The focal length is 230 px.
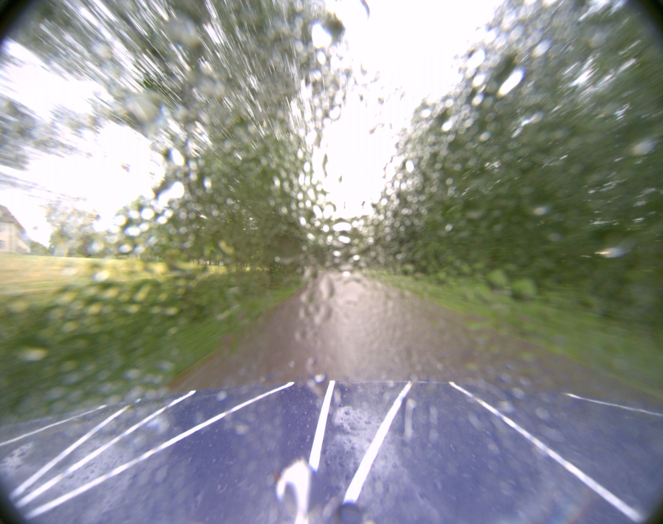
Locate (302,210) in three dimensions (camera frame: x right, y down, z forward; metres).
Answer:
(-1.53, -2.67, 11.58)

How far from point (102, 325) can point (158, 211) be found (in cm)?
555

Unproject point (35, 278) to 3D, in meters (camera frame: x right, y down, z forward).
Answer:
(-15.39, 0.73, 12.06)

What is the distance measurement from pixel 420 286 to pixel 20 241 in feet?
334

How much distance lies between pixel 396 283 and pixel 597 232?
31.4ft

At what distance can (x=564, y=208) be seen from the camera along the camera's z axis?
12.6 meters

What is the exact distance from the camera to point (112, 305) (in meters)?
6.06

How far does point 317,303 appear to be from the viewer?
972 cm

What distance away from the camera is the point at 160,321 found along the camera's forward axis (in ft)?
19.9

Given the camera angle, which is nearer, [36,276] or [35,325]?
[35,325]

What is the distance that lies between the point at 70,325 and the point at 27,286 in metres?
9.30

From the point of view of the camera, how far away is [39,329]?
450cm

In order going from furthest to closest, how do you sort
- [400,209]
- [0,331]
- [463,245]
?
[400,209], [463,245], [0,331]

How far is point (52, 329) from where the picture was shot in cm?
474

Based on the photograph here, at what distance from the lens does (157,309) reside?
21.6 feet

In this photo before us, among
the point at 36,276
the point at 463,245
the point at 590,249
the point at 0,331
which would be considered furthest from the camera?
the point at 463,245

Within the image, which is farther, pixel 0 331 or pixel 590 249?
pixel 590 249

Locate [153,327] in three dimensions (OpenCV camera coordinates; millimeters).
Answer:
(-4281, 1505, 5542)

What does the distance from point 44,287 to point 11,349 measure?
8793mm

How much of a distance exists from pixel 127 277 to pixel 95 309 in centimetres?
1119

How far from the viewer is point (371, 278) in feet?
78.5

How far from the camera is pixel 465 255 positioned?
20.6 m

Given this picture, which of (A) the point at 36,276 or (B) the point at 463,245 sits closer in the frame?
(A) the point at 36,276
